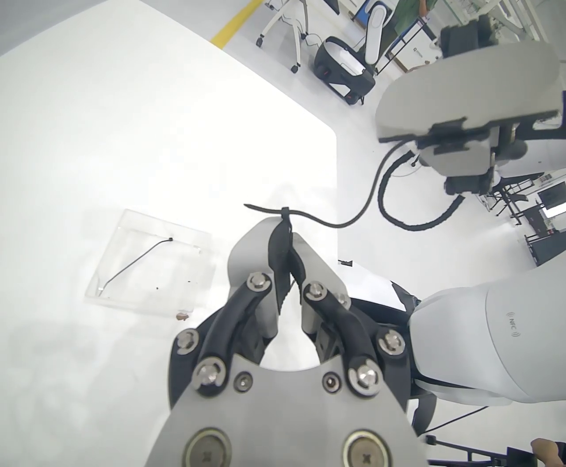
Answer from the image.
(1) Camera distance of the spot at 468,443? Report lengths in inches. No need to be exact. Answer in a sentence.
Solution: The spot at 468,443 sits 52 inches from the camera.
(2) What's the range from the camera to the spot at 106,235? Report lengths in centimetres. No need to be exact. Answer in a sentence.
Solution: The spot at 106,235 appears at a camera distance of 23 centimetres.
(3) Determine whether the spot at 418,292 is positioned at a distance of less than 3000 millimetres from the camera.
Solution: Yes
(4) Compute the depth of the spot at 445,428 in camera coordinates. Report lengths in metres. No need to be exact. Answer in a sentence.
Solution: The spot at 445,428 lies at roughly 1.30 metres from the camera.
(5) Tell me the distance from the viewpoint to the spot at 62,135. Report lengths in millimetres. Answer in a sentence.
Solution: The spot at 62,135 is at a depth of 239 millimetres.
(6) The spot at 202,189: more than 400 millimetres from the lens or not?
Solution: No
